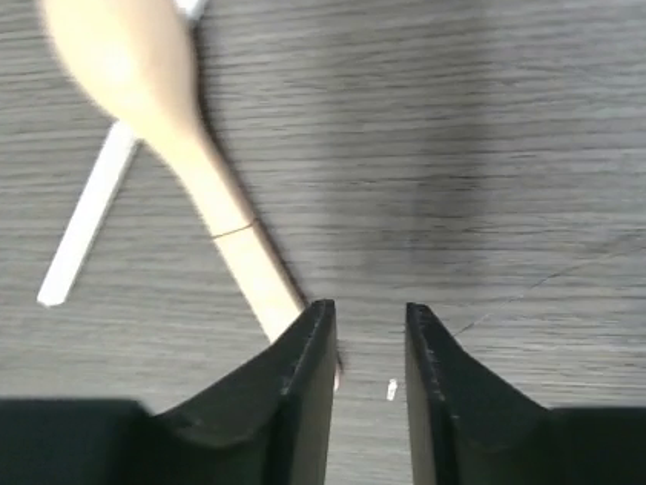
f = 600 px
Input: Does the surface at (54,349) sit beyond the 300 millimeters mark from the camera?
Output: no
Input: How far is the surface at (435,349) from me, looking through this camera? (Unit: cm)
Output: 10.6 centimeters
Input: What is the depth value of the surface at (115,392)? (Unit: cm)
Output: 21.6 centimeters
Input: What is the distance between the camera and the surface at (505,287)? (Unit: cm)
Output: 15.0 centimeters
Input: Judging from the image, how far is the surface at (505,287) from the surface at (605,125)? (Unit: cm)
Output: 4.7 centimeters
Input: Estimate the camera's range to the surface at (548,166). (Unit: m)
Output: 0.131 meters
